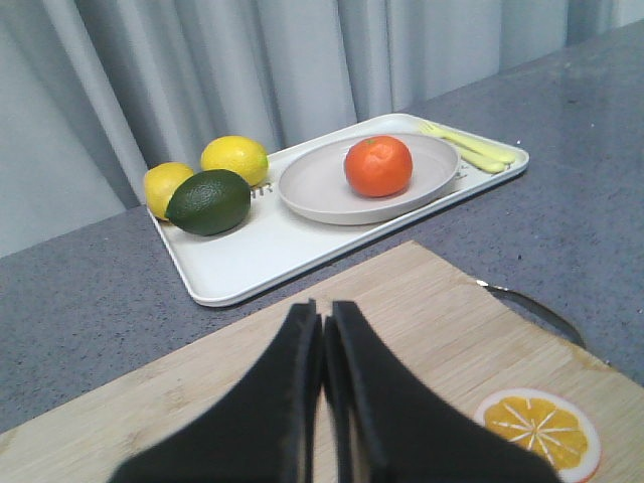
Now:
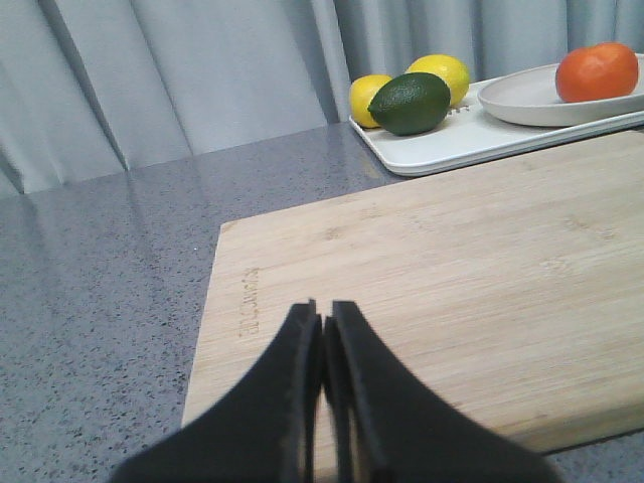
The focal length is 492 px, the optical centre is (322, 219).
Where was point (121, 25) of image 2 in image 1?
out of view
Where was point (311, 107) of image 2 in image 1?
[102, 195]
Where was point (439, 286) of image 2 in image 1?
out of view
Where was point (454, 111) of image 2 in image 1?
[257, 192]
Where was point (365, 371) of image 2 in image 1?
on the gripper
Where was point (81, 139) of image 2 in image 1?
out of view
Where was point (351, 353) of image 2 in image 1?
on the gripper
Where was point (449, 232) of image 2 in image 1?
hidden
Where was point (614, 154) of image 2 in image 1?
[399, 280]
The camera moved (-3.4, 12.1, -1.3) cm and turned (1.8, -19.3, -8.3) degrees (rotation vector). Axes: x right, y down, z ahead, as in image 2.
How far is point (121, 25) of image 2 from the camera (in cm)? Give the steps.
In image 1: out of view, so can't triangulate
Estimated depth ≈ 58.9 cm
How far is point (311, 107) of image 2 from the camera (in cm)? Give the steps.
In image 1: (102, 195)
Lens distortion: small
With the camera's turn undone = (102, 195) rotated by (-1.8, 19.3, 8.3) degrees = (285, 194)
Disparity in y = 194 - 107 = 87 px
Pixels from centre = 194 - 219 = -25 px
Depth = (focal length × move down - pixels from centre × move ahead) / disparity = (492 × 12.1 - (-25) × (-1.3)) / 87 = (5953.2 - 32.5) / 87 = 5920.7 / 87 = 68.1 cm
